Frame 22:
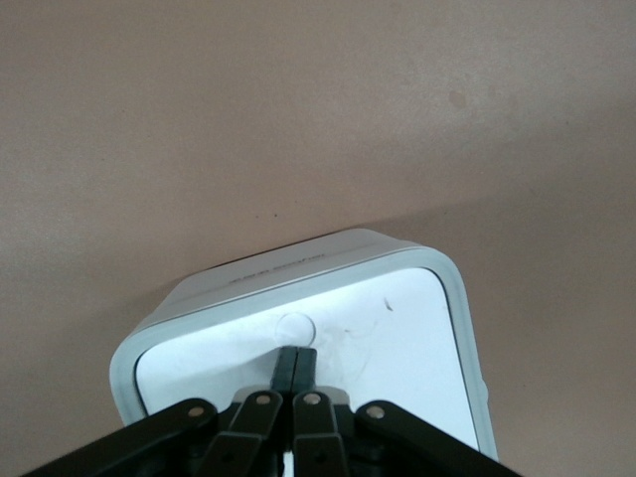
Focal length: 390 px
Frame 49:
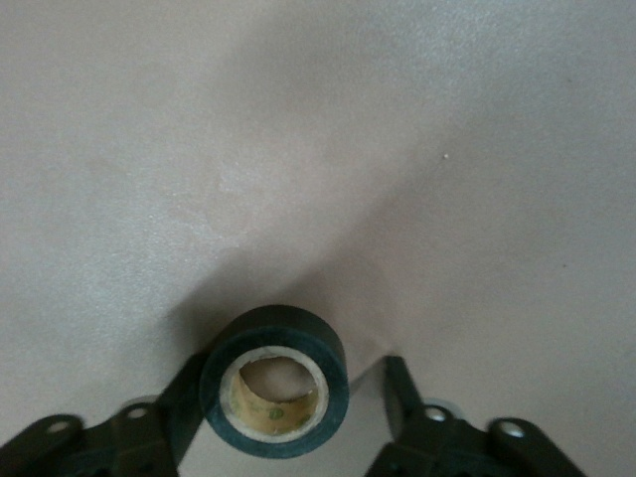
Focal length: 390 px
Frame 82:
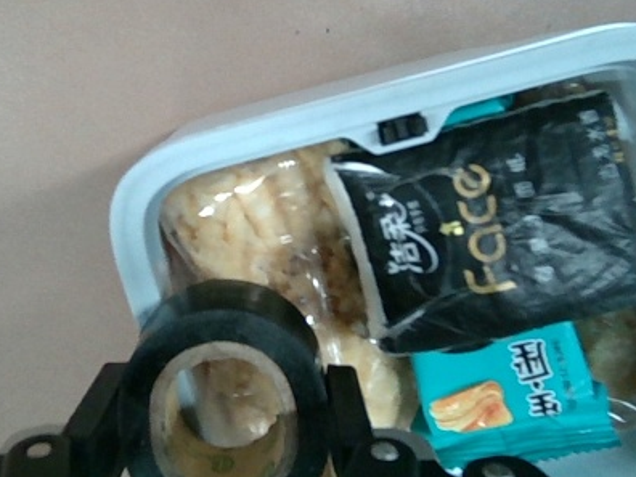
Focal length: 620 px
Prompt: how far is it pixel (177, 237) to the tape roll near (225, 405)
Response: about 4.6 centimetres

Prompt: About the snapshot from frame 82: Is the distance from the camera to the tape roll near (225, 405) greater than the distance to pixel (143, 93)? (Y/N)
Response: N

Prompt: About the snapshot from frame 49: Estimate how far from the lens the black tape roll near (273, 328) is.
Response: about 12.4 centimetres

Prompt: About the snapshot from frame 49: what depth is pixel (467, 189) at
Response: about 13.3 centimetres

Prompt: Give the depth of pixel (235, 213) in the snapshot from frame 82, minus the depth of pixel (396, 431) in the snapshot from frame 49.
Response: 4.1 centimetres

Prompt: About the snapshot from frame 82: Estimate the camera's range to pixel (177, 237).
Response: about 16.2 centimetres

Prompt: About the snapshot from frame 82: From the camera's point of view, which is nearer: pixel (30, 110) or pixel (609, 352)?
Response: pixel (609, 352)

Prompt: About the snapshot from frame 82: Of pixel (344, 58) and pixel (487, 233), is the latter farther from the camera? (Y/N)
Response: N

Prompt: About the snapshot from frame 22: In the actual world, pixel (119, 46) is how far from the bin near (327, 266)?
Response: about 19.3 centimetres

